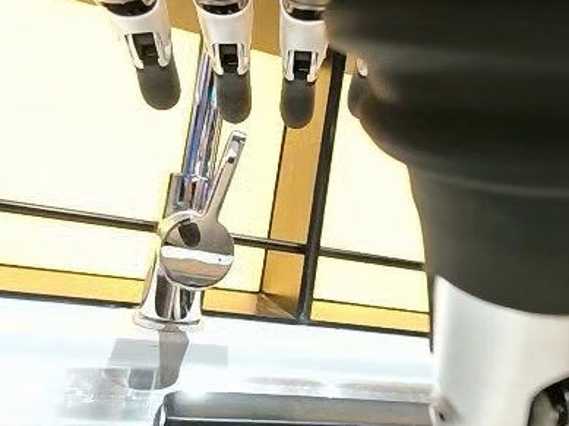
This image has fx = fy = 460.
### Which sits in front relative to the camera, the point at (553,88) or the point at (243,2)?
point at (553,88)

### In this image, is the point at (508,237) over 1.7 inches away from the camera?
Yes.

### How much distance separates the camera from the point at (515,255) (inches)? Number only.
2.7

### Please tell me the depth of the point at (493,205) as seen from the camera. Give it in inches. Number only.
2.5

